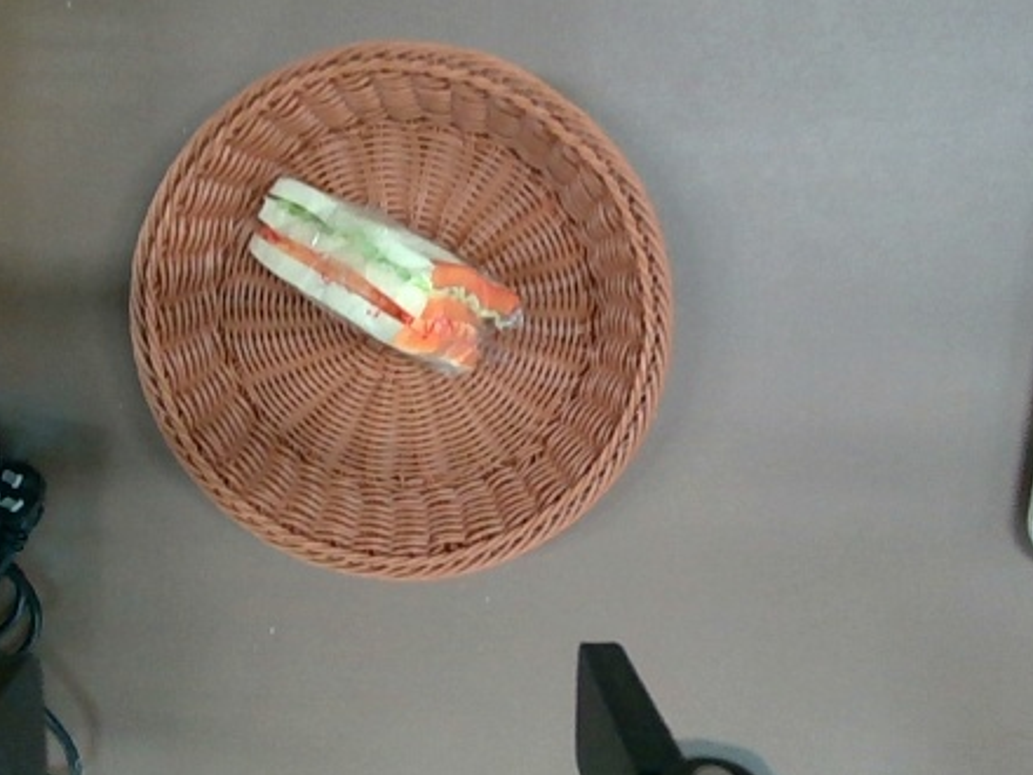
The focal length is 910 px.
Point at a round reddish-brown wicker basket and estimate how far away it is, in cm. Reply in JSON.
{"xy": [362, 461], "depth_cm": 55.4}
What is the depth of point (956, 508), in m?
0.56
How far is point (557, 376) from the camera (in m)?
0.54
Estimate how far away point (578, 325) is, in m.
0.53
